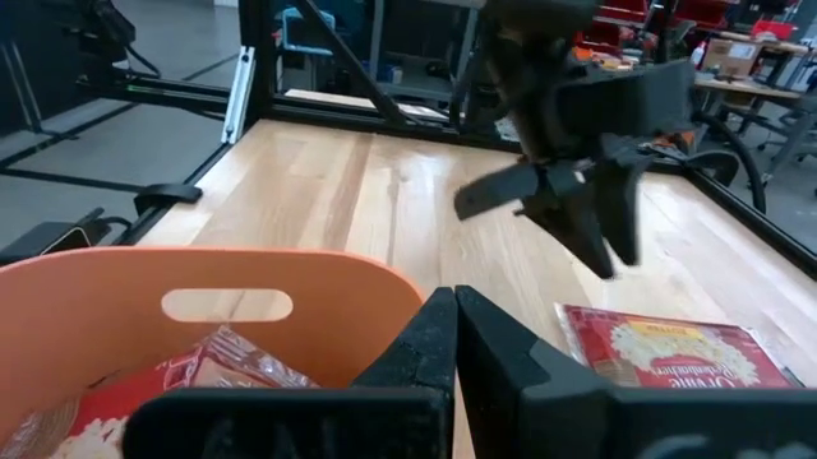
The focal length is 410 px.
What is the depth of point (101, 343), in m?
0.191
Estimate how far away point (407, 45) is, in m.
2.801
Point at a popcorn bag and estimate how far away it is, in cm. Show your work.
Pixel: (645, 351)
Edges: (569, 342), (787, 369)
Size in pixels = sqrt((787 - 569)^2 + (369 - 342)^2) = 220 px
Actual size ≈ 17.3 cm
Depth = focal length * actual size / size in pixels = 410 * 17.3 / 220 = 32.2 cm
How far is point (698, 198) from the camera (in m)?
0.633
